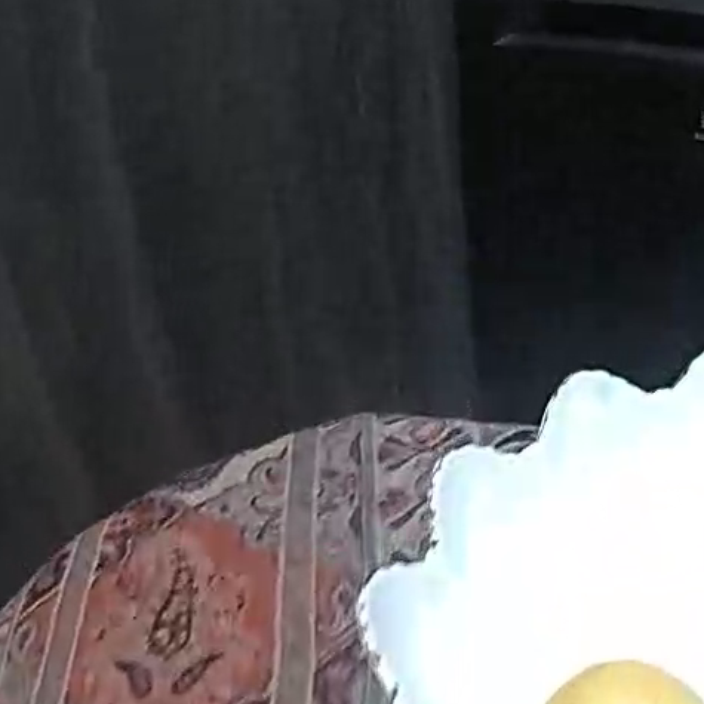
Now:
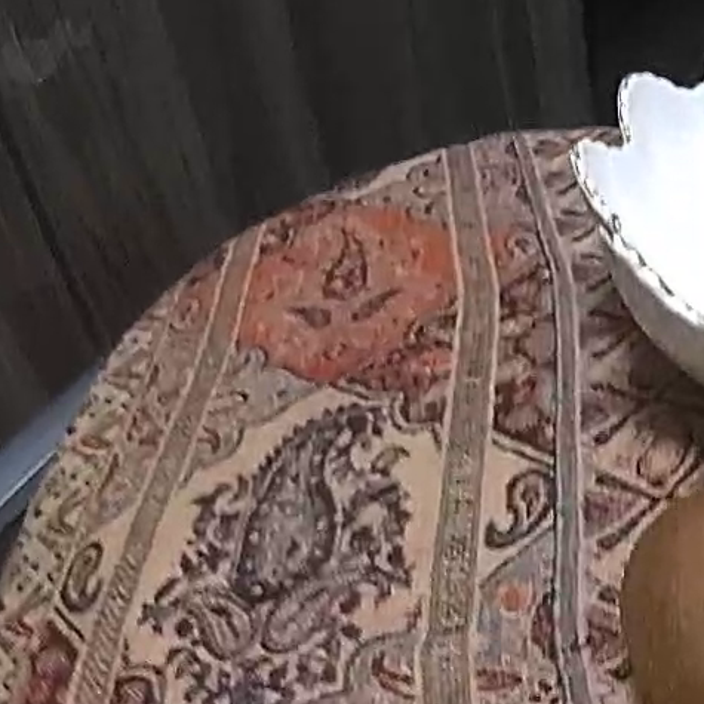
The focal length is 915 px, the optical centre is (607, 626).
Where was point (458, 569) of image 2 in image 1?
out of view
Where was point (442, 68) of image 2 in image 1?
[317, 296]
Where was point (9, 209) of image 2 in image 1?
out of view
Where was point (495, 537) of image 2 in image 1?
out of view
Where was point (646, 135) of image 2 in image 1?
[456, 535]
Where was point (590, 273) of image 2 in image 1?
hidden
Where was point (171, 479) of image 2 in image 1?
out of view
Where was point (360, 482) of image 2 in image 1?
out of view
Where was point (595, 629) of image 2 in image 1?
out of view
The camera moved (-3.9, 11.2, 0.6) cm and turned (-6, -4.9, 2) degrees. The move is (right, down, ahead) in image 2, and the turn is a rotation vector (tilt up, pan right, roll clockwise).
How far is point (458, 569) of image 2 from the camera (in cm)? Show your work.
Same point in image 1: out of view, so can't triangulate
Depth by eye: about 24.4 cm
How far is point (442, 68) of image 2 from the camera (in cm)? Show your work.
Same point in image 1: (317, 296)
Lens distortion: too large to triangulate
Depth by eye: about 52.8 cm
